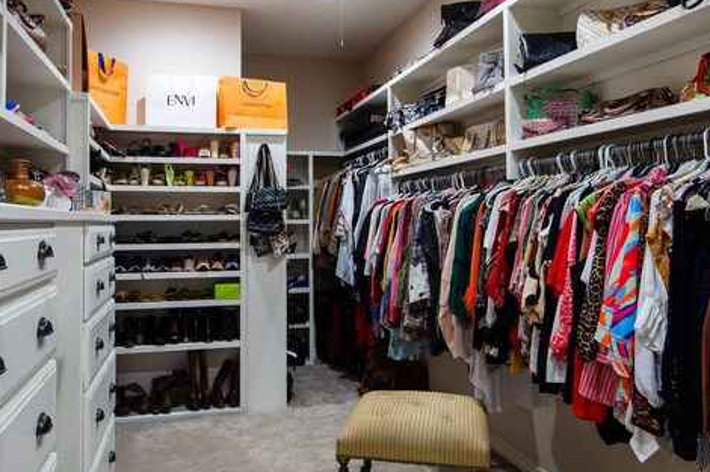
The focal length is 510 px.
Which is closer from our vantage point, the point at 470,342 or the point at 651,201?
the point at 651,201

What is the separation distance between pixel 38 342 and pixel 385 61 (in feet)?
11.7

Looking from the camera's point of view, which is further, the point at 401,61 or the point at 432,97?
the point at 401,61

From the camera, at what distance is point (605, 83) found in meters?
1.96

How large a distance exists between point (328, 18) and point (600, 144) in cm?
246

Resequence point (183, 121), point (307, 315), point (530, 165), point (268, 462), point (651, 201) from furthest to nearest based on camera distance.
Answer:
point (307, 315) > point (183, 121) > point (268, 462) > point (530, 165) > point (651, 201)

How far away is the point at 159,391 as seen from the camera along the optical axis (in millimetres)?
3290

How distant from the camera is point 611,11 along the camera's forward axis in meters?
1.71

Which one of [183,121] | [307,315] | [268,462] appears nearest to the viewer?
[268,462]

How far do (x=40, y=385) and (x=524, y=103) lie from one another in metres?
1.91

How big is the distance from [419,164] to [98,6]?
2.41m

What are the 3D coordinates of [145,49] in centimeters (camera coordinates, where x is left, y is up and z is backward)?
(144, 128, -336)

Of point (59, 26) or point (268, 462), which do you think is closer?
point (59, 26)

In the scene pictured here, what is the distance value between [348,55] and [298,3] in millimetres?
1216

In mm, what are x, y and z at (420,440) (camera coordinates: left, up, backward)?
(-215, -676, -1752)

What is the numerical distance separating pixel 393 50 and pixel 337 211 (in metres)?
1.35

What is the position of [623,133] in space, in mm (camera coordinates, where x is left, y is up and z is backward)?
(-936, 360, -1805)

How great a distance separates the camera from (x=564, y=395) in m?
1.54

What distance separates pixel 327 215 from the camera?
3.97m

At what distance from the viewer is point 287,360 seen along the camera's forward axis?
11.8ft

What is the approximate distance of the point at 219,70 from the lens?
351 cm

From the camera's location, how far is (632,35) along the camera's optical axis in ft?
5.03

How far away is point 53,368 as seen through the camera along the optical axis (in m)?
1.23
